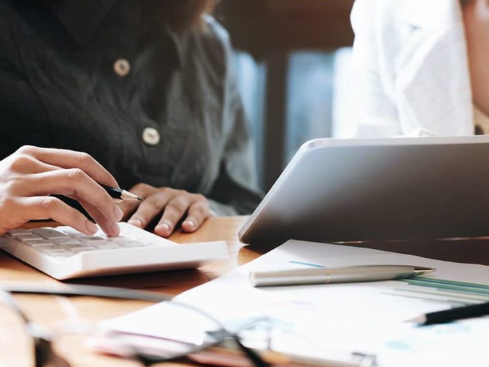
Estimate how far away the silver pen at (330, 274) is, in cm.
61.3
